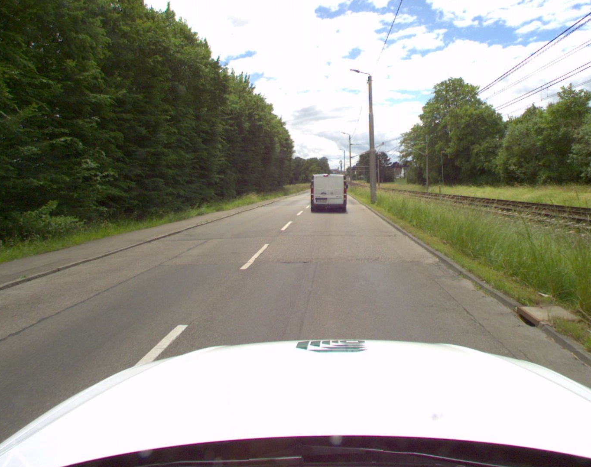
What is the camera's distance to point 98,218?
55.6ft

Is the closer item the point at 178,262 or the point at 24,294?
the point at 24,294

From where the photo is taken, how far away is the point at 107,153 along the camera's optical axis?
18.2 metres

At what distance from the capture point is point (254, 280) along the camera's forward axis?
6.87 m

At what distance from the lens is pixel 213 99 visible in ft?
99.3

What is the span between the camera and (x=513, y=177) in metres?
48.0

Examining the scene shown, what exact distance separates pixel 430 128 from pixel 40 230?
6864 centimetres

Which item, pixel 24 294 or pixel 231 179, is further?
pixel 231 179

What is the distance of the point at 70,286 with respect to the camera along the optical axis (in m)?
7.28

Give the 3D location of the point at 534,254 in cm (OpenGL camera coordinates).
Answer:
(346, -30, -590)

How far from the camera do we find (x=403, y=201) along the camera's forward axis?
17.5 metres

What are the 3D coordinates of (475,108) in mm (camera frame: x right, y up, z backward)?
(29996, 20295, -65623)

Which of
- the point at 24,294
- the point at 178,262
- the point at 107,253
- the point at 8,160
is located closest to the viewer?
the point at 24,294

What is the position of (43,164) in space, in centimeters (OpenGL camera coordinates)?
(-886, 248, -1536)

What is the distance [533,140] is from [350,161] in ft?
85.0

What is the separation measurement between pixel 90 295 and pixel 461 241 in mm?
6877

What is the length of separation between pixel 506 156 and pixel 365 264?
1865 inches

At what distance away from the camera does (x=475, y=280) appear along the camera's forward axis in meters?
6.41

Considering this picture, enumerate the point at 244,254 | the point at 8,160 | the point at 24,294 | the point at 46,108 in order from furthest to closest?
the point at 46,108, the point at 8,160, the point at 244,254, the point at 24,294

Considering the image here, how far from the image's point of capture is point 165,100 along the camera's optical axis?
23.9 meters

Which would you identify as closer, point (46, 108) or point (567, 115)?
point (46, 108)

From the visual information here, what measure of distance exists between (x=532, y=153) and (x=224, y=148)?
113ft

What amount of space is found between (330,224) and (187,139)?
13.2 meters
